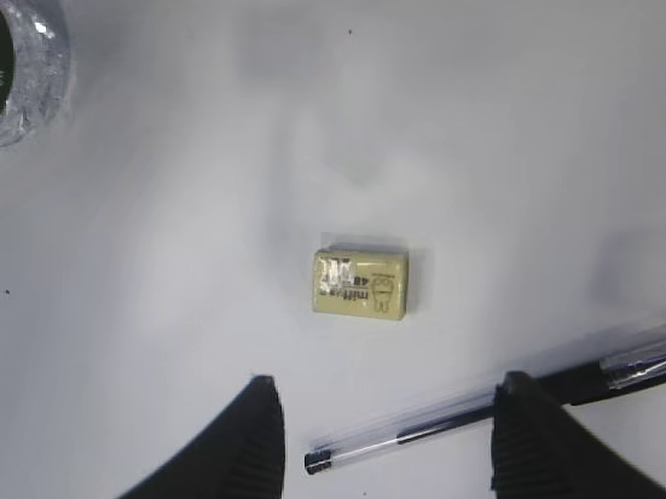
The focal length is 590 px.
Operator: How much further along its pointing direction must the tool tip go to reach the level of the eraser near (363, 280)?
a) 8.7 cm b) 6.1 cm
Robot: a)
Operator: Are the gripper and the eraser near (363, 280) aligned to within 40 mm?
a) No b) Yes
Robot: b)
